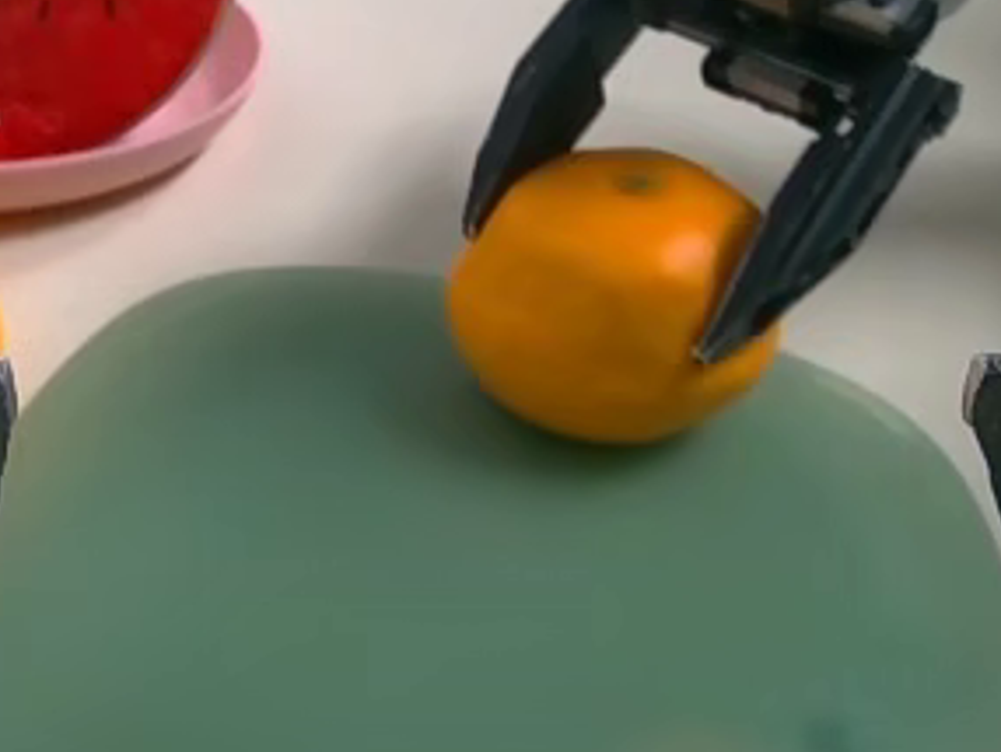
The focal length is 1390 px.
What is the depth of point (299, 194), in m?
0.414
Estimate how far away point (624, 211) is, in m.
0.288
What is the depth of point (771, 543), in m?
0.285
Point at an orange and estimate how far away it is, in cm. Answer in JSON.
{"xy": [582, 295], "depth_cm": 27.9}
